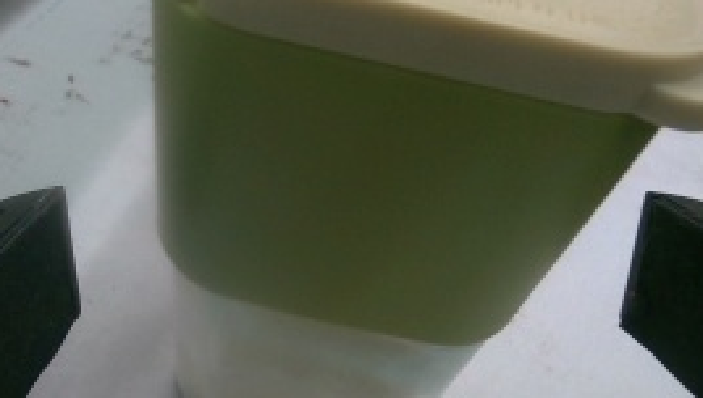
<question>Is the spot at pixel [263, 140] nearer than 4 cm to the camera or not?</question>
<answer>No</answer>
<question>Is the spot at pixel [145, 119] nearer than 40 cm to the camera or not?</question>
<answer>Yes</answer>
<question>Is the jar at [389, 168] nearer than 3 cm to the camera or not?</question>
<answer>No</answer>
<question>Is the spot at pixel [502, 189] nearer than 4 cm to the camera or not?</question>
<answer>No</answer>
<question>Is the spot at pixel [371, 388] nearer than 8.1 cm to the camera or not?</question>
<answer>No</answer>
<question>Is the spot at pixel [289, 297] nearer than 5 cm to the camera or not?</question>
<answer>No</answer>
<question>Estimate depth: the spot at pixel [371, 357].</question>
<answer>~9.6 cm</answer>
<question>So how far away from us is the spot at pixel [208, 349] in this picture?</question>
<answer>~10.7 cm</answer>
